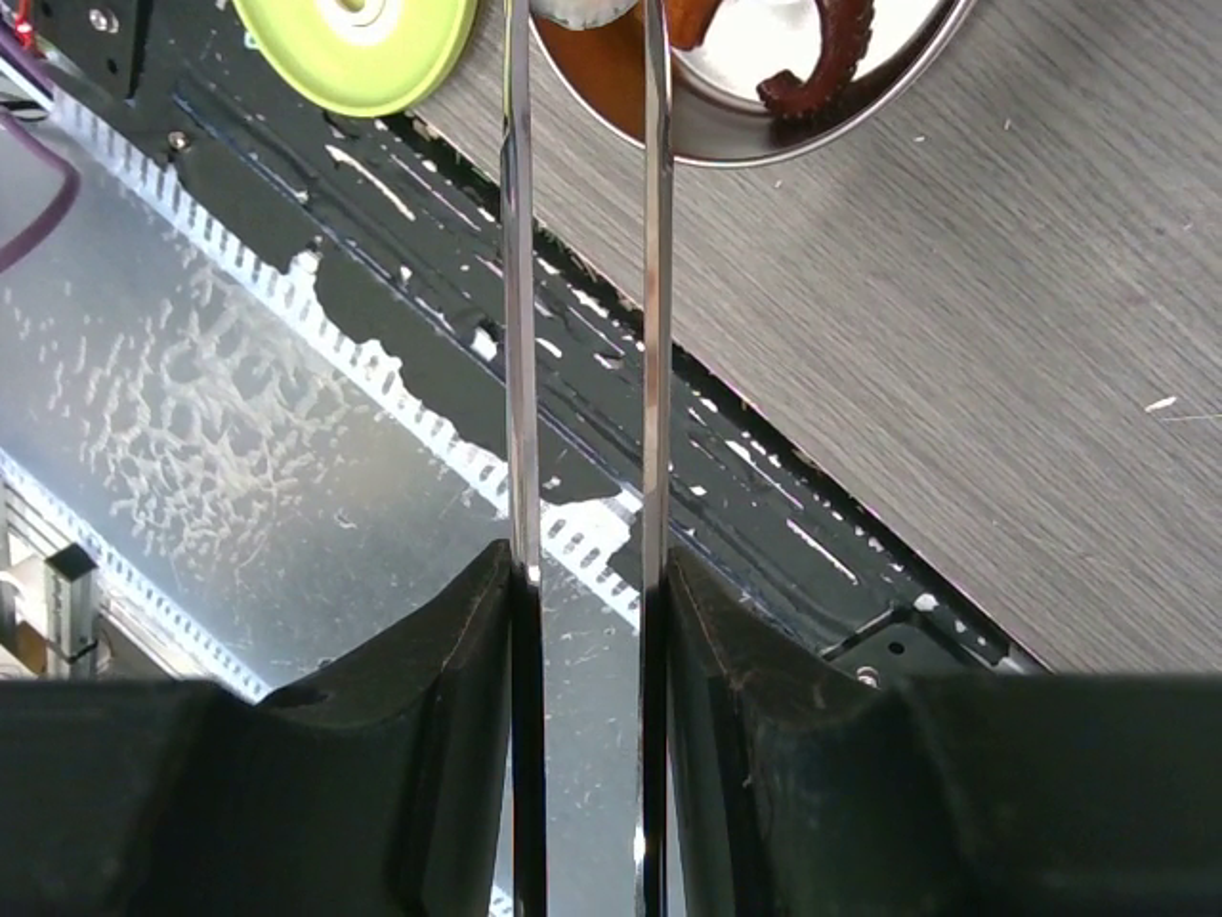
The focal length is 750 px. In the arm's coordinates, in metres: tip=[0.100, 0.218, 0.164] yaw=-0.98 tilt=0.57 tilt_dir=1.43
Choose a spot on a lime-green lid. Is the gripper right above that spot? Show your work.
Lime-green lid: at (363, 58)
Going straight down, the gripper lands at: (781, 328)
Error right in the picture ≈ -0.162 m
Error up in the picture ≈ 0.087 m
Picture right, in the arm's axes = (cos(yaw), sin(yaw)) = (cos(-0.98), sin(-0.98)) = (0.557, -0.830)
Picture up, in the arm's axes = (-sin(yaw), cos(yaw)) = (0.830, 0.557)
Move = error right × picture right + error up × picture up = -0.162 × (0.557, -0.830) + 0.087 × (0.830, 0.557) = (-0.018, 0.183) m
New position = tip + move = (0.100, 0.218) + (-0.018, 0.183) = (0.082, 0.401) m
Length of the move = √((-0.018)² + 0.183²) = 0.184 m
Lined up (within 0.02 m)? 0.184 ≥ 0.02, so no
